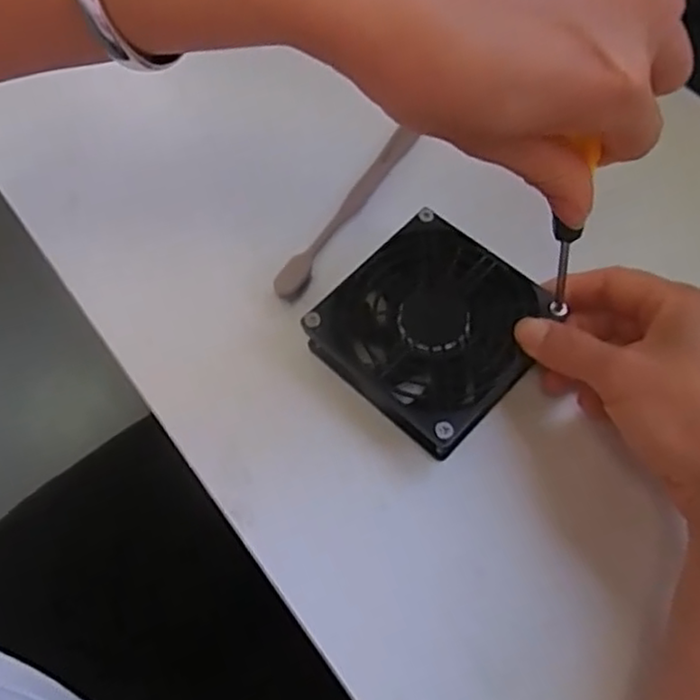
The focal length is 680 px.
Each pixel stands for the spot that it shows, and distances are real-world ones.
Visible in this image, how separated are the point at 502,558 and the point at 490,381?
0.261 ft

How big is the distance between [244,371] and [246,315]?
32mm

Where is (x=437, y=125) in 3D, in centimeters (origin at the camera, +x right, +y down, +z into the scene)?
(2.8, -7.0, 21.2)

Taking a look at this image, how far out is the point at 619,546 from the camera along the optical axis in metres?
0.295

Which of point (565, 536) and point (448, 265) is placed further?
point (448, 265)

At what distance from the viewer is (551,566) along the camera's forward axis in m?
0.297

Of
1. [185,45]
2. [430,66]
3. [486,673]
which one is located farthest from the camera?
[486,673]

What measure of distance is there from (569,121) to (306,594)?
0.720 feet

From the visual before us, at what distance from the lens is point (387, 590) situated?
0.986 ft

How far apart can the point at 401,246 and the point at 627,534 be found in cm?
17.0

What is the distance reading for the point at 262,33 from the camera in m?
0.200

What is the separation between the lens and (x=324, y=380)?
1.131ft

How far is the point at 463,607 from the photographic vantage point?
11.58 inches

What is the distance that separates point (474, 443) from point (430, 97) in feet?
0.581

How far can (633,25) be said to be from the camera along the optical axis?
0.617ft

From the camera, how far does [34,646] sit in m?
0.452

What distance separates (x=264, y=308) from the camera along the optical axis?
362 mm

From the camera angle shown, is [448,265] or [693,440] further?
[448,265]

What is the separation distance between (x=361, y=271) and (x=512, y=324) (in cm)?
7.8

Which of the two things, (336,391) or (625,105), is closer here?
(625,105)

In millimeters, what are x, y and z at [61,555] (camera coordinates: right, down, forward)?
(-212, 151, 496)

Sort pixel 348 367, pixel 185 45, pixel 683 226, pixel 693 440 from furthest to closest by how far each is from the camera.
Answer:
pixel 683 226
pixel 348 367
pixel 693 440
pixel 185 45

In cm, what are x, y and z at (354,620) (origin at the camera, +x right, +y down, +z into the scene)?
(0.2, 11.8, 29.5)
